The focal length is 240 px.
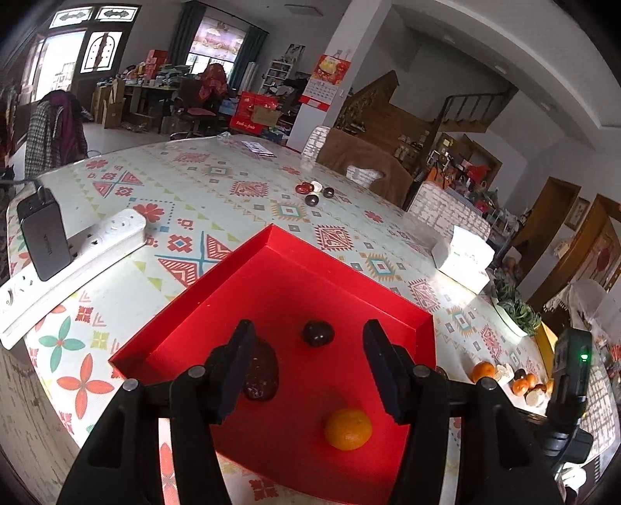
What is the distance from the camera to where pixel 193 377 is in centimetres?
6.8

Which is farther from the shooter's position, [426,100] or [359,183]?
[426,100]

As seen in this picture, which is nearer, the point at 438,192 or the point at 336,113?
the point at 438,192

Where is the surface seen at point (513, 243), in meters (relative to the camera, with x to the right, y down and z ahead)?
(3.389, -0.309, 2.883)

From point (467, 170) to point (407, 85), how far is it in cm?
256.5

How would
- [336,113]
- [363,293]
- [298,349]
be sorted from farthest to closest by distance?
[336,113]
[363,293]
[298,349]

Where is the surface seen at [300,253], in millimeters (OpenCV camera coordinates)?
(-11, -11, 290)

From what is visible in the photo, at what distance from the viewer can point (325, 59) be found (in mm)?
1871

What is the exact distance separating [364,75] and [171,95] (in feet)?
11.956

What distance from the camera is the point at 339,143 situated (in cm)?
90.6

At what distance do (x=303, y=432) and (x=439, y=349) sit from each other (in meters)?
0.226

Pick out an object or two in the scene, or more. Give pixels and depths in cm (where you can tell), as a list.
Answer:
- white power strip [77, 256]
- dark oval fruit [261, 371]: 15.2 cm
- red tray [217, 280]: 21.3 cm
- red boxes [245, 108]: 225.1 cm
- dark charger [43, 237]
- small dark round fruit [318, 333]: 20.4 cm

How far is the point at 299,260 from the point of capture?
29.5 cm

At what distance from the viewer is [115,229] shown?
0.188 m

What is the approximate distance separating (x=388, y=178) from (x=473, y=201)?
2.322 meters

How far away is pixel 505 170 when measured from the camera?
128.38 inches

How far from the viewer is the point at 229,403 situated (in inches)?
2.71

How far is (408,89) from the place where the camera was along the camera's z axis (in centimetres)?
356.4
